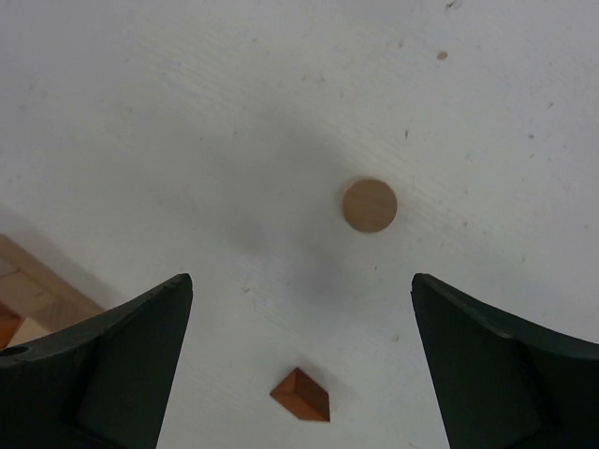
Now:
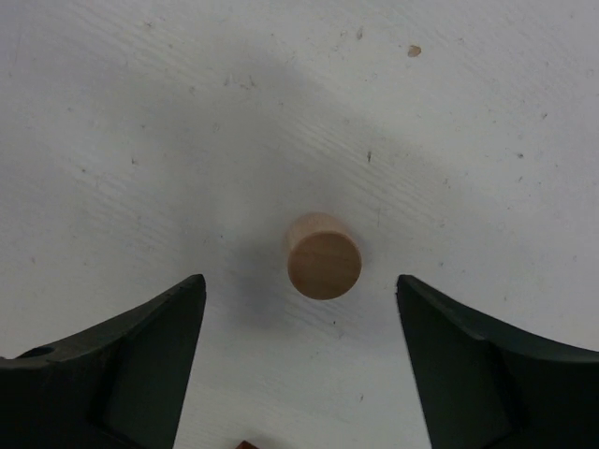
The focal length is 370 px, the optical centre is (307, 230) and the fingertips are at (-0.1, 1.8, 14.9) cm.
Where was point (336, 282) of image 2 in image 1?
[378, 219]
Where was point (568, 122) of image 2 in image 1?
[571, 109]
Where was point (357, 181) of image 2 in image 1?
[396, 153]
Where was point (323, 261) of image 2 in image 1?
[368, 201]
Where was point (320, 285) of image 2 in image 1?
[366, 221]
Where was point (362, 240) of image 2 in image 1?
[399, 198]
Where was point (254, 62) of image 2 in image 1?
[323, 64]
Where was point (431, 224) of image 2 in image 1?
[457, 190]
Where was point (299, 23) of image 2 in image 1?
[355, 37]
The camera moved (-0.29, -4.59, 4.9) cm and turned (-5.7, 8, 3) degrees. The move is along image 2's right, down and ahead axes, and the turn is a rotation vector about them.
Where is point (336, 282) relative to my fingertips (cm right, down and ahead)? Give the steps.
Match in image 1: (378, 219)
Lens distortion: small
With the camera's turn undone = (378, 219) rotated by (5.7, -8, -3) degrees = (324, 180)
Shift in y = 180 - 282 = -102 px
Pixels from centre = 180 - 230 = -50 px
Depth = (focal length · move down - pixels from centre · move ahead) / shift = (370 · (-4.59) - (-50) · 4.9) / (-102) = (-1698.3 - (-245)) / (-102) = -1453.3 / (-102) = 14.2 cm
Right of the camera = (x - centre x) · depth / focal length = (336 - 307) · 14.2 / 370 = 1.1 cm
Down from the camera = (y - centre y) · depth / focal length = (282 - 230) · 14.2 / 370 = 2.0 cm
Offset = (right, down, depth) - fingertips = (1.1, 2.0, 14.2) - (-0.1, 1.8, 14.9) = (1.2, 0.2, -0.7) cm
Between the fingers? yes
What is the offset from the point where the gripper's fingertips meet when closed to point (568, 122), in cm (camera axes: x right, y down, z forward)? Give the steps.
Match in image 1: (571, 109)
Lens distortion: small
With the camera's turn undone = (571, 109) rotated by (5.7, -8, -3) degrees = (501, 67)
Shift in x = 501 - 568 = -67 px
Pixels from centre = 501 - 307 = 194 px
Depth = (focal length · move right - pixels from centre · move ahead) / shift = (370 · (-0.29) - 194 · 4.9) / (-67) = (-107.3 - 950.6) / (-67) = -1057.9 / (-67) = 15.8 cm
Right of the camera ≈ 11.4 cm
Down from the camera ≈ -4.7 cm
Offset = (right, down, depth) - fingertips = (11.4, -4.7, 15.8) - (-0.1, 1.8, 14.9) = (11.5, -6.5, 0.9) cm
Between the fingers? no
